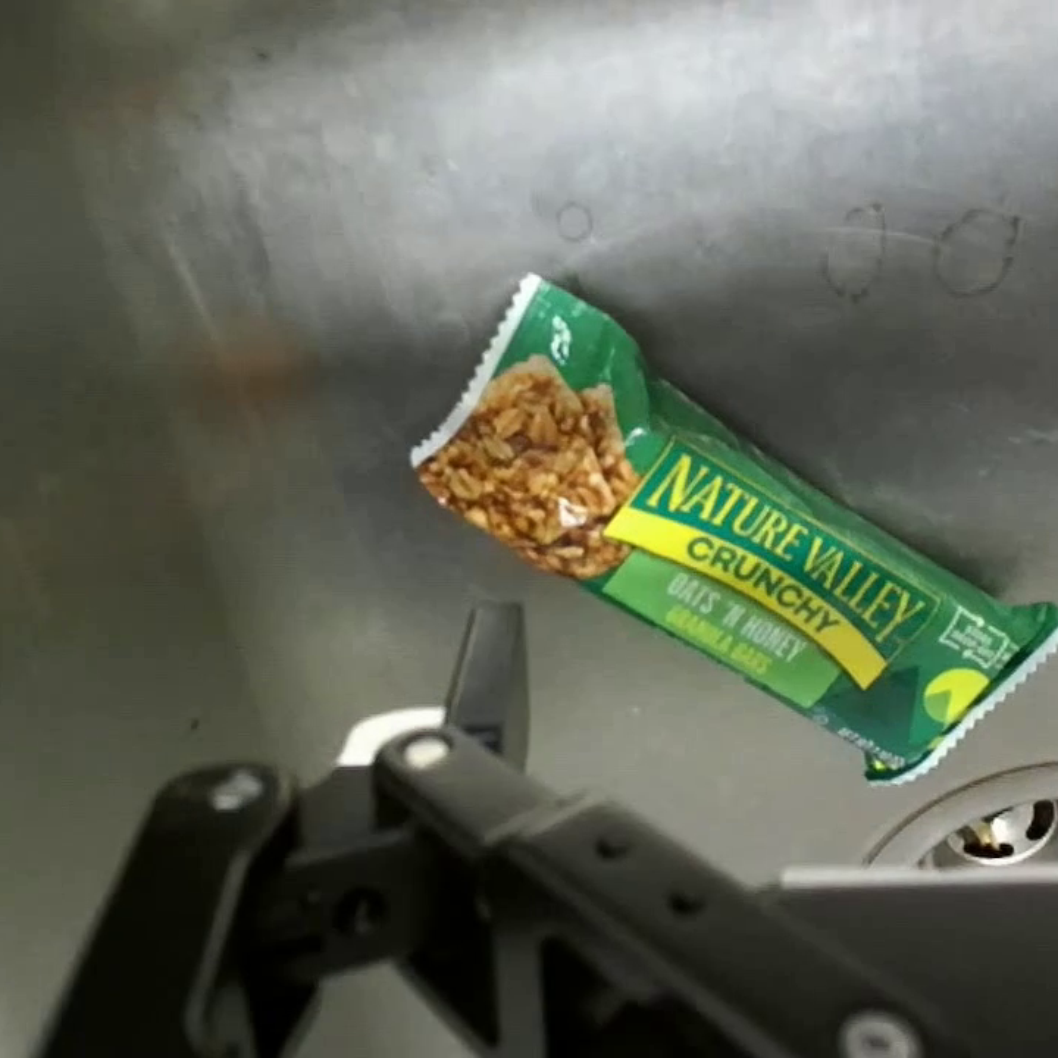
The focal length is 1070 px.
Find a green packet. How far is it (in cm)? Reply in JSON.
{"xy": [579, 460], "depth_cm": 20.9}
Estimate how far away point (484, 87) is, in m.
0.197
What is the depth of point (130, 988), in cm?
8.1
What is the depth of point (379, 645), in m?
0.246
